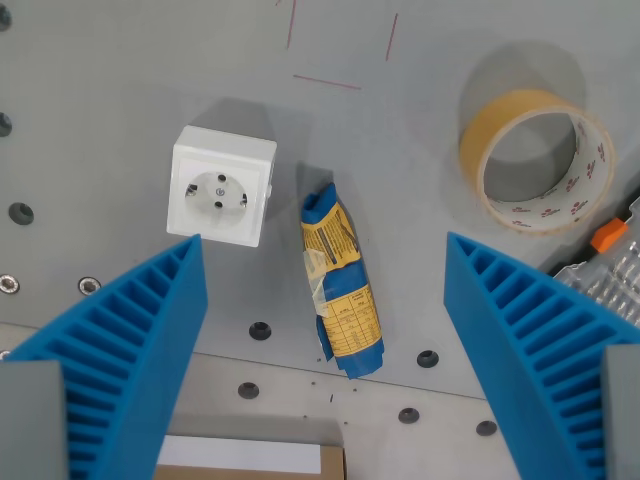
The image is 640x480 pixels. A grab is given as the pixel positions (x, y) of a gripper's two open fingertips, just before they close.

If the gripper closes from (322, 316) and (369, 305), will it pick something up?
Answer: No

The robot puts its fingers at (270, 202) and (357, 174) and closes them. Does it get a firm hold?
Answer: No

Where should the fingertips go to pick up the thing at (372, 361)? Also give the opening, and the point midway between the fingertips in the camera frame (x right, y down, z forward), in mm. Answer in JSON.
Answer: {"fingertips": [[297, 288], [380, 269]], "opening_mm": 65, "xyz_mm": [12, 25, 459]}

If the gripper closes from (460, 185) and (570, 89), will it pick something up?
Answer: Yes

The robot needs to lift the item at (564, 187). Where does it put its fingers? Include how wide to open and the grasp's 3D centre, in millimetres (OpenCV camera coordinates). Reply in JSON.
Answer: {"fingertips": [[471, 214], [502, 185]], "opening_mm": 28, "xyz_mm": [113, -32, 418]}

